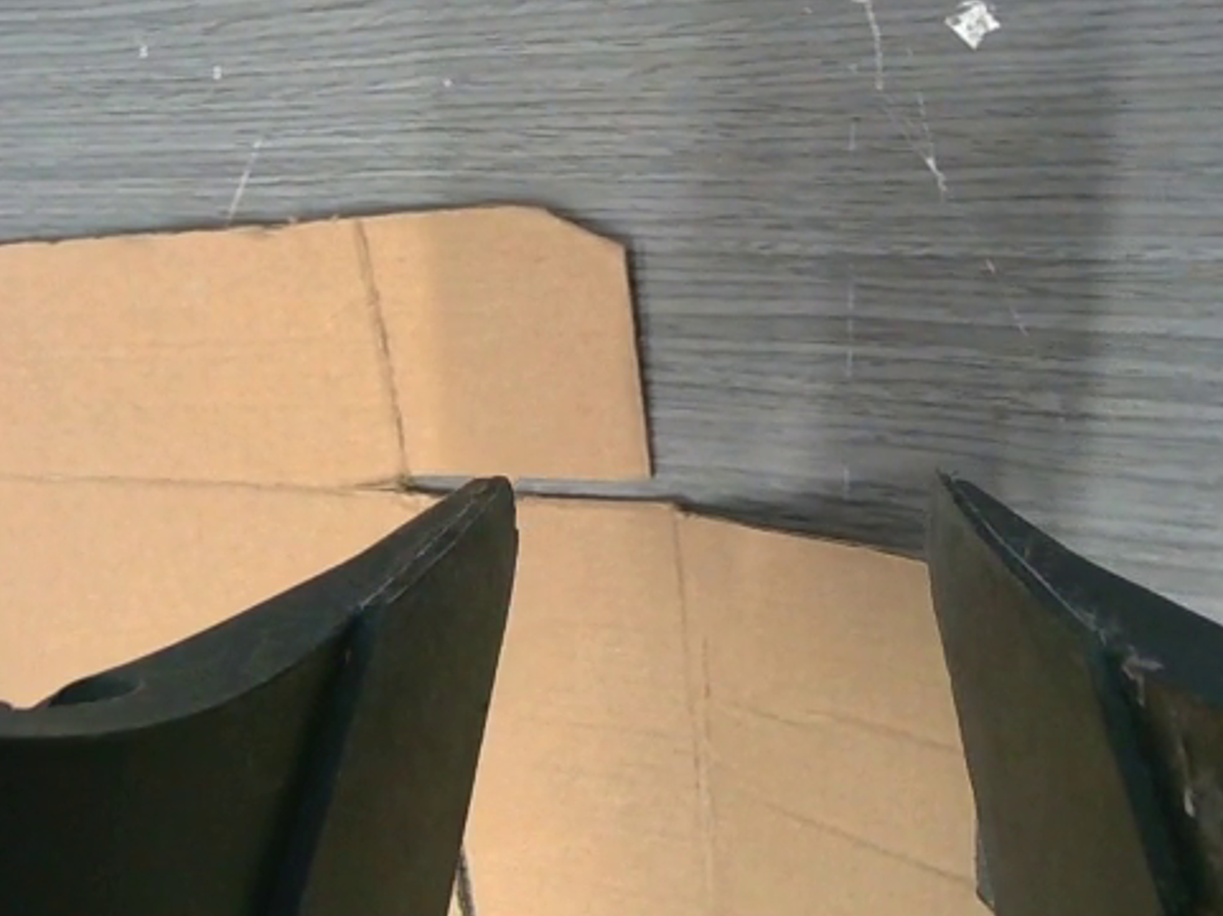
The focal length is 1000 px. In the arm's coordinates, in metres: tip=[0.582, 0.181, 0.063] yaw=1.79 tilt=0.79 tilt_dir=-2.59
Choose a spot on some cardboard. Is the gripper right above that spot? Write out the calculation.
Cardboard: at (176, 423)
Where the gripper would land: (781, 439)
Offset right in the image ≈ -0.150 m
Offset up in the image ≈ -0.006 m
Image right, in the arm's axes = (cos(yaw), sin(yaw)) = (cos(1.79), sin(1.79)) = (-0.217, 0.976)
Image up, in the arm's axes = (-sin(yaw), cos(yaw)) = (-0.976, -0.217)
Move = offset right × image right + offset up × image up = -0.150 × (-0.217, 0.976) + (-0.006) × (-0.976, -0.217) = (0.038, -0.145) m
Goal = tip + move = (0.582, 0.181) + (0.038, -0.145) = (0.620, 0.036) m
Distance to move = √(0.038² + (-0.145)²) = 0.150 m
Lined up (within 0.02 m)? 0.150 ≥ 0.02, so no
